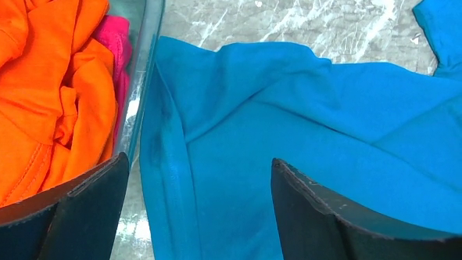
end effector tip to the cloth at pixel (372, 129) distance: 24.1 centimetres
